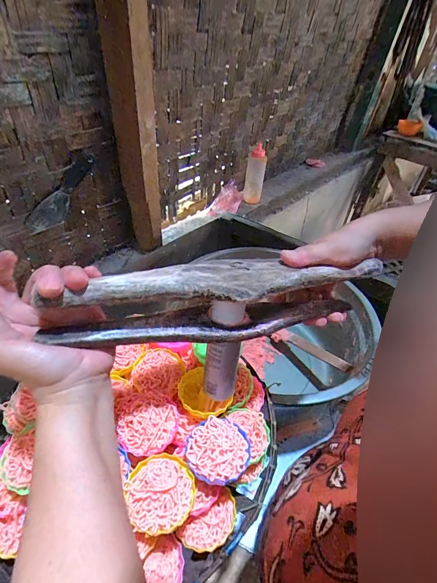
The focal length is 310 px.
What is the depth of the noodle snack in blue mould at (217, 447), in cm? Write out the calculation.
Endpoints: (215, 417), (216, 485)
Real span ≈ 6.5 cm
Span in the image = √((216 - 215)² + (485 - 417)²) = 68 px
Depth = focal length × real span / span in the image = 310 × 6.5 / 68 = 29.6 cm
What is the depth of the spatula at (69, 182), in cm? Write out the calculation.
Endpoints: (94, 157), (32, 234)
Real span ≈ 20.3 cm
Span in the image = √((94 - 32)² + (234 - 157)²) = 99 px
Depth = focal length × real span / span in the image = 310 × 20.3 / 99 = 63.6 cm
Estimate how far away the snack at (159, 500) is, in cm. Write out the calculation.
Endpoints: (159, 454), (159, 535)
Real span ≈ 7.1 cm
Span in the image = 535 - 454 = 81 px
Depth = focal length × real span / span in the image = 310 × 7.1 / 81 = 27.2 cm
